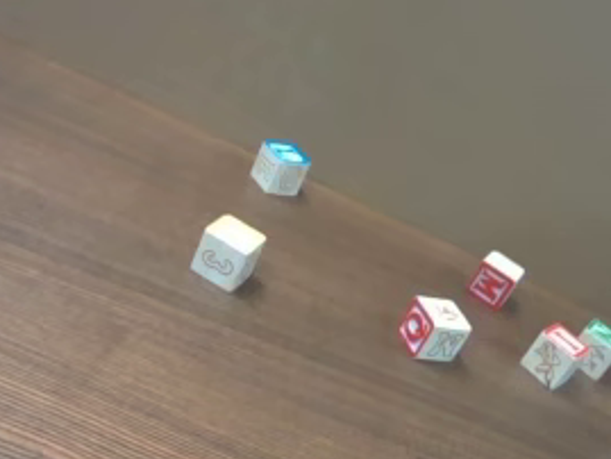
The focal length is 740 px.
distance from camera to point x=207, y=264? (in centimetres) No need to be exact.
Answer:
44 cm
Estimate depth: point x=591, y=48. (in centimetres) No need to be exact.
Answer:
56 cm
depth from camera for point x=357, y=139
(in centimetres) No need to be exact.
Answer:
62 cm
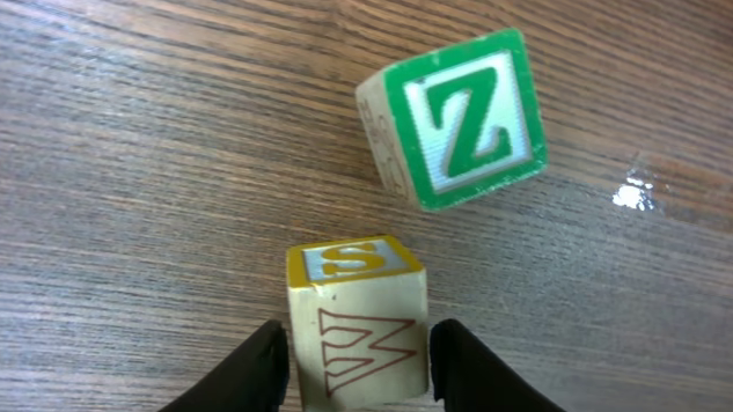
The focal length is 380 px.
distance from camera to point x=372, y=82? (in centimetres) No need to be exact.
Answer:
8 cm
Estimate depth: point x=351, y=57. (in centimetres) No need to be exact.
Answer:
10 cm
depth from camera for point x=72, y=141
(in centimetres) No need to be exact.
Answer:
9 cm
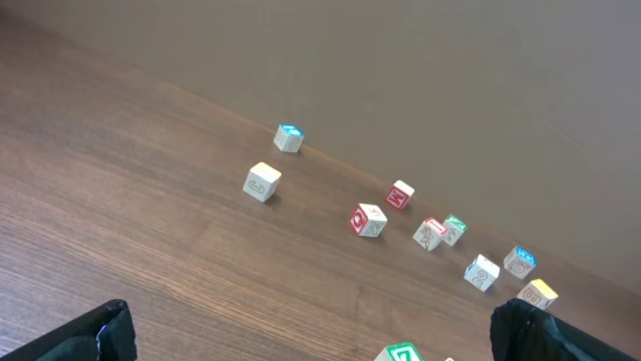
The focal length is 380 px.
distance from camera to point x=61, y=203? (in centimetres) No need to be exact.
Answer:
32 cm
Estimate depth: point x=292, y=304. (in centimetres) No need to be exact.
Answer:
33 cm
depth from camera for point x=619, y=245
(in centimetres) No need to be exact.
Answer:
66 cm
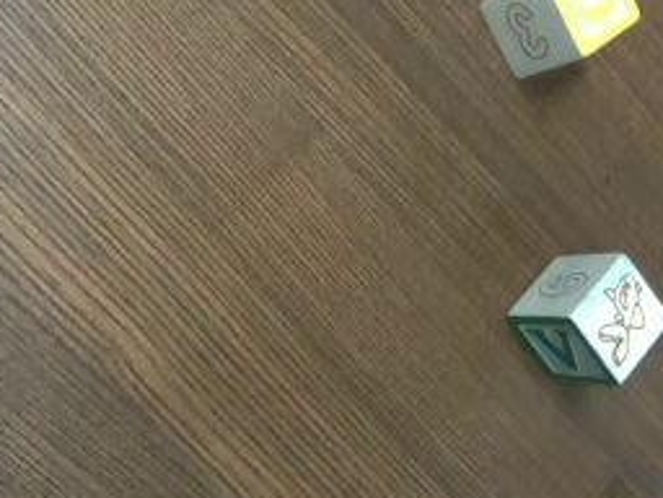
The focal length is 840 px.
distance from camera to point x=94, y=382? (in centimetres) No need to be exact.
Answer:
23 cm
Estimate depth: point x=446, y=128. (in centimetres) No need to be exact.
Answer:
29 cm
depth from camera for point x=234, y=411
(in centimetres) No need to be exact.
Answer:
25 cm
